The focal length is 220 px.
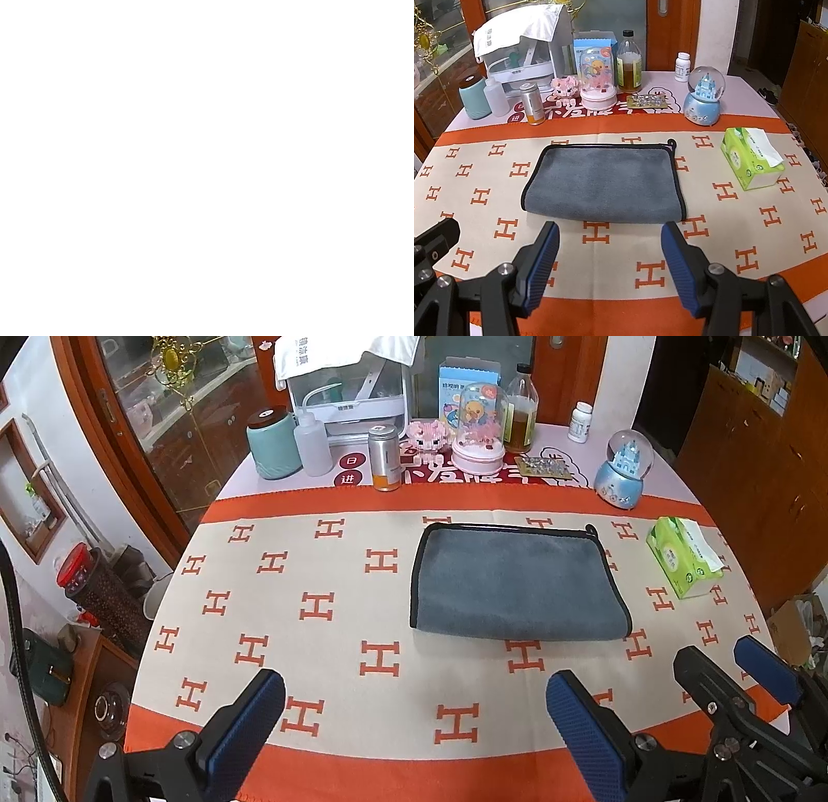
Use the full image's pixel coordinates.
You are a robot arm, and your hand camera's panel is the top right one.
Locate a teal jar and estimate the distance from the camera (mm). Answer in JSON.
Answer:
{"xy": [474, 98], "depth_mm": 560}

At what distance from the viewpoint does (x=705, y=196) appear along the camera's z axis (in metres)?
0.410

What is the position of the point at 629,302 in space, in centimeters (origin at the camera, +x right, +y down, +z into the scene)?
(1.5, 20.1, 28.6)

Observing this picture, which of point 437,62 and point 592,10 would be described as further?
point 437,62

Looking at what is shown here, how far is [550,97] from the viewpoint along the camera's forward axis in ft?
2.210

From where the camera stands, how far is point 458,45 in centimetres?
66.1

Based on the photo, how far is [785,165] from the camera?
0.458 meters

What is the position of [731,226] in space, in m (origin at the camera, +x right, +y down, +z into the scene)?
(0.207, 0.108, 0.363)

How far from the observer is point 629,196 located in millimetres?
400

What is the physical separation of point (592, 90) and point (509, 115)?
27.3cm

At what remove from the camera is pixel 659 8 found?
2.053 feet

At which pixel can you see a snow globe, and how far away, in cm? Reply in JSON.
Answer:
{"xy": [703, 97], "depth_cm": 51.4}

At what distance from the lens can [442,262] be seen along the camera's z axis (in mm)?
301

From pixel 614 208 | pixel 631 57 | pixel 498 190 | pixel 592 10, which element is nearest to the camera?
pixel 614 208

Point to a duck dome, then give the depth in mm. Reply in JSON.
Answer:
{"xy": [598, 78], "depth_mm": 575}

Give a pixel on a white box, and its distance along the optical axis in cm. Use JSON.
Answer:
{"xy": [523, 50], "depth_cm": 57.5}

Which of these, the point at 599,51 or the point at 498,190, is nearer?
the point at 498,190

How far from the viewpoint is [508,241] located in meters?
0.349

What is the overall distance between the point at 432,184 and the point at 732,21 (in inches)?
44.53

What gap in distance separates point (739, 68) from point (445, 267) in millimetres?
3674

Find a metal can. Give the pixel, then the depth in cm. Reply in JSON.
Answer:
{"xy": [534, 104], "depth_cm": 52.9}

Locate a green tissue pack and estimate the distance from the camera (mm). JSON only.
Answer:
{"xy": [751, 157], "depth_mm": 392}

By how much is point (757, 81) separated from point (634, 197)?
3067mm
